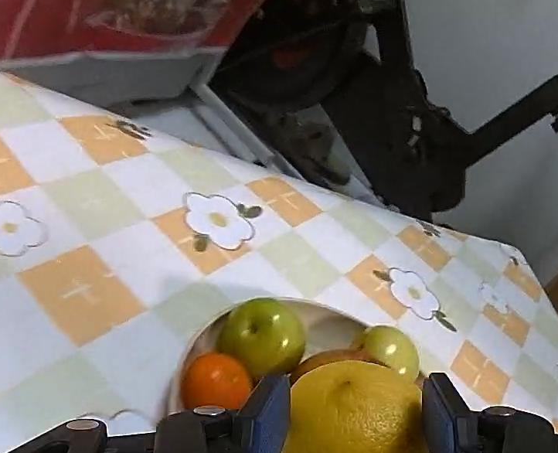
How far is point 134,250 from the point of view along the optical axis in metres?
0.346

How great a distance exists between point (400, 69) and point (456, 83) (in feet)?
0.947

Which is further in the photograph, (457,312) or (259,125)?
(259,125)

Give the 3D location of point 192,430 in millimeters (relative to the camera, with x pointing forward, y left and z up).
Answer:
(98, 16, -36)

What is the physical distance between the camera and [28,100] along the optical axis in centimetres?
39.1

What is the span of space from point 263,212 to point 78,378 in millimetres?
217

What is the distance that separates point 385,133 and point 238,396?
110.2 cm

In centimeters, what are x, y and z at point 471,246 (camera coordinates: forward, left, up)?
(59.7, -20.5, -2.0)

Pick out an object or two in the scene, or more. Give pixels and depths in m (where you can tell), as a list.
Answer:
- yellow lemon (359, 449): 0.141 m
- white fruit bowl (203, 340): 0.291 m
- exercise bike (406, 75)

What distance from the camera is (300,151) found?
149.1 centimetres

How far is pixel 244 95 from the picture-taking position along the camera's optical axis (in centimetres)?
145.1

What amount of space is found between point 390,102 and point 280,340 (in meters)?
1.053

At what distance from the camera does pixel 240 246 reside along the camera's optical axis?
402 mm

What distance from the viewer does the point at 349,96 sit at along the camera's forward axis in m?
1.348

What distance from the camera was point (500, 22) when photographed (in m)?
1.322

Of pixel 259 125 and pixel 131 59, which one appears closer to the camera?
pixel 131 59

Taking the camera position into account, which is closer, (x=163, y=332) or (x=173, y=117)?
(x=163, y=332)

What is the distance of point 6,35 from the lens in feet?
2.682
